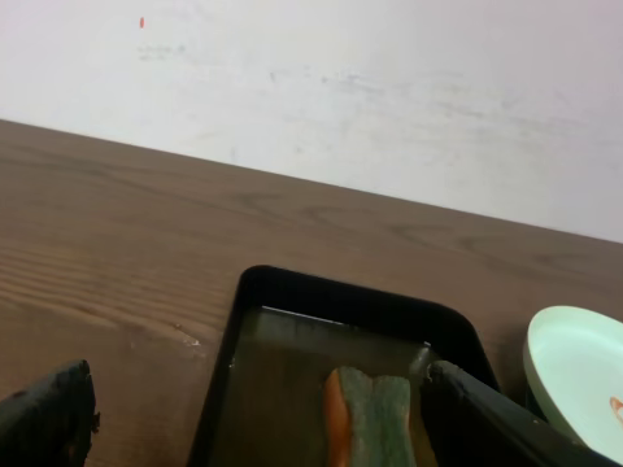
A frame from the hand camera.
<question>how far ahead of the gripper tips is the plate seen at (597, 367) along its axis
[centimetres]</question>
<answer>18.7 cm more.</answer>
<question>Should you shift left or right to be lined up with the plate seen at (597, 367)?</question>
<answer>Right, that's it.</answer>
